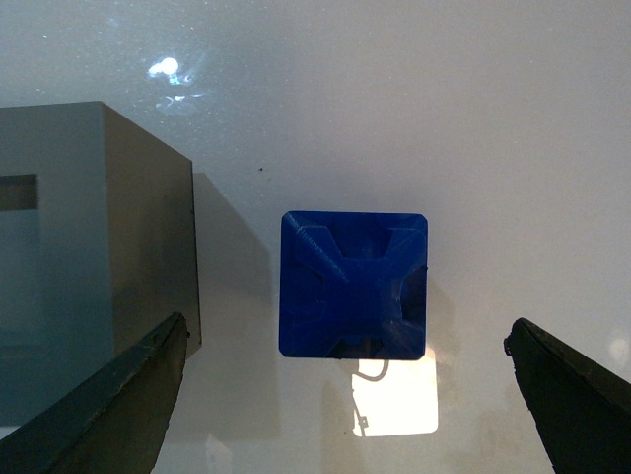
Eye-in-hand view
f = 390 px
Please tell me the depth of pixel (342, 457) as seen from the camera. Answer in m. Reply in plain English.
Roughly 0.181 m.
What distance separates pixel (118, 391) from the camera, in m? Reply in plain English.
Looks like 0.071 m.
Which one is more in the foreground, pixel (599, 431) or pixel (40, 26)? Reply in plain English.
Closer: pixel (599, 431)
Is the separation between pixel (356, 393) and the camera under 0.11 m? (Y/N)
N
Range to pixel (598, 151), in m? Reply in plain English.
Around 0.184 m.
